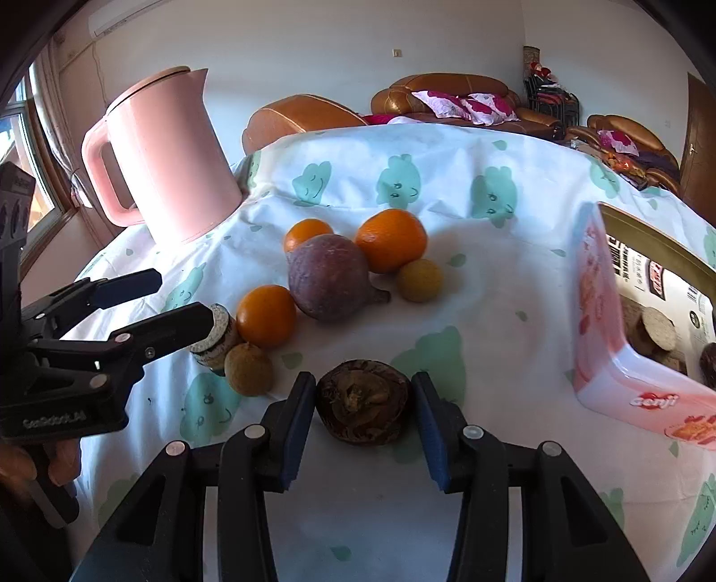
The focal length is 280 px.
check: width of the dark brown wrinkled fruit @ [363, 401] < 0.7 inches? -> no
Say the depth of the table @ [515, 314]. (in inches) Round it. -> 6 inches
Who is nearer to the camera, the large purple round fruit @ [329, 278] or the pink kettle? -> the large purple round fruit
